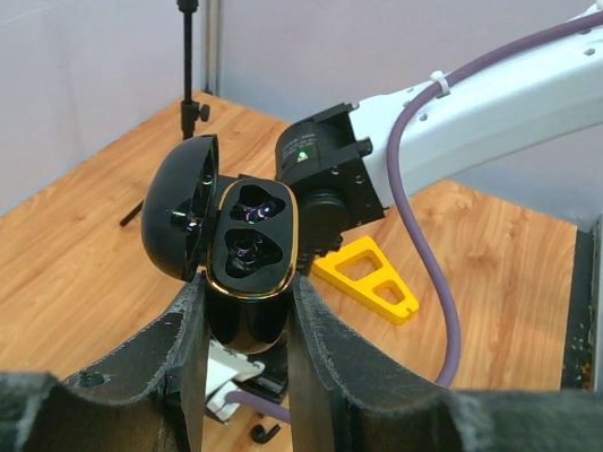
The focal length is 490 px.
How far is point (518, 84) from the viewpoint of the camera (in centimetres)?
28.8

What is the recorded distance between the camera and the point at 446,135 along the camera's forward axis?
0.303m

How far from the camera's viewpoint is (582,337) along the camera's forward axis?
625mm

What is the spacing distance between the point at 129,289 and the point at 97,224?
127 millimetres

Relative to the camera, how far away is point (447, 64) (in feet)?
2.546

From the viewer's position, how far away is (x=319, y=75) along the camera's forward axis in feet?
2.872

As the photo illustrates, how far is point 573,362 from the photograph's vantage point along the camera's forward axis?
0.595 m

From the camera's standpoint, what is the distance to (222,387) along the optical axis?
332mm

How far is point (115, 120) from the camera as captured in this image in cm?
77.0

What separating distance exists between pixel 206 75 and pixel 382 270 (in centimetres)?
56.5

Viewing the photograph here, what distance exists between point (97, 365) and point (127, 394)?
2.1 centimetres

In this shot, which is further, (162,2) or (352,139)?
(162,2)

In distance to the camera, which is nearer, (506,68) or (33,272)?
(506,68)

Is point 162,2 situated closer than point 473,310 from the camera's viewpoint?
No

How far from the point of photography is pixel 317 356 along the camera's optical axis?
0.088 metres

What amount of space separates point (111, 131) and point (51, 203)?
0.567ft

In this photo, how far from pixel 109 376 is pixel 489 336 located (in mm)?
592

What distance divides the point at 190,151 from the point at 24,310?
50.5 centimetres

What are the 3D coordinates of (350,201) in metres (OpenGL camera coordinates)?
(0.031, 0.016, -0.323)

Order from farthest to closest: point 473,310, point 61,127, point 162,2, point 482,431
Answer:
point 162,2, point 61,127, point 473,310, point 482,431

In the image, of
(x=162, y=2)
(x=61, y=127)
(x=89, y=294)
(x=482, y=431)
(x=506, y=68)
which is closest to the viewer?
(x=482, y=431)

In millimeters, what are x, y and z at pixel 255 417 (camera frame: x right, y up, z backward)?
(-46, -189, -480)

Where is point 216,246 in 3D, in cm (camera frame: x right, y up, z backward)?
(-2.2, -0.5, -12.2)
